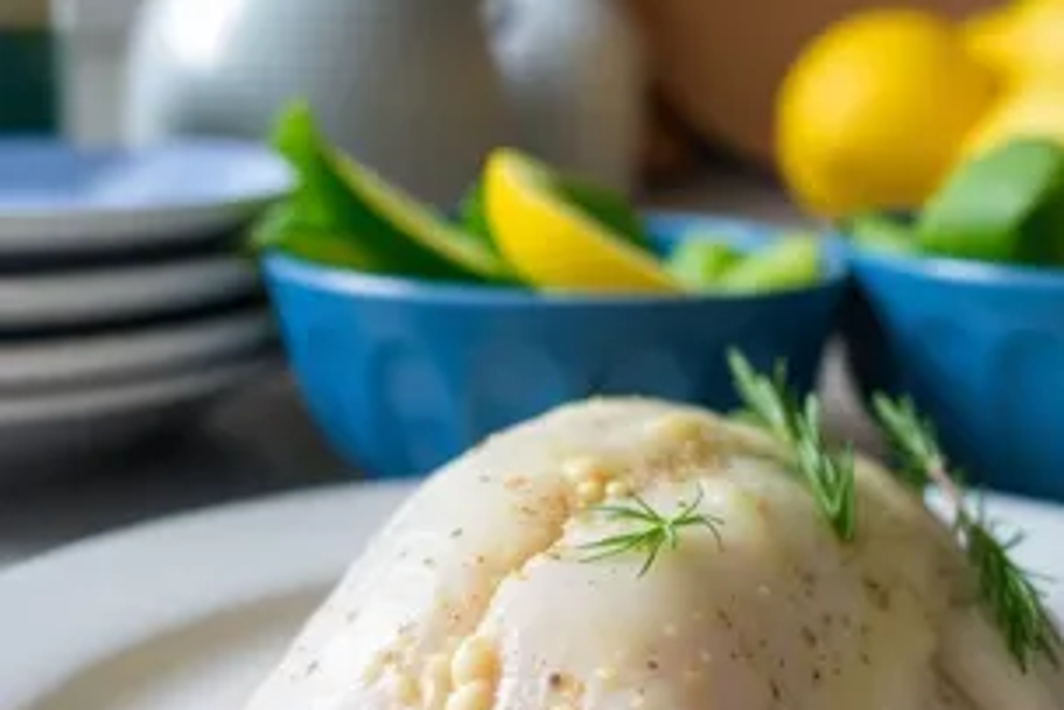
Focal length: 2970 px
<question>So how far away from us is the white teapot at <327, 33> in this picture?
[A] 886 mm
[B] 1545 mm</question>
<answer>[A] 886 mm</answer>
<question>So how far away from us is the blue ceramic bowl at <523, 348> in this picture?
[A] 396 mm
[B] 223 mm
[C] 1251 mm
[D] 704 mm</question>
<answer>[D] 704 mm</answer>
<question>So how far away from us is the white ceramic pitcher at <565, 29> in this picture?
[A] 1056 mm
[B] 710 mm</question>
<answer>[A] 1056 mm</answer>
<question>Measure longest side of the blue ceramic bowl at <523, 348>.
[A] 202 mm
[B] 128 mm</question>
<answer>[B] 128 mm</answer>
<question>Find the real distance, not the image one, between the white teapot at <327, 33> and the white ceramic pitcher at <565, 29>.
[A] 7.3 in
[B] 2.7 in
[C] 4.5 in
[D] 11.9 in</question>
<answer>[A] 7.3 in</answer>
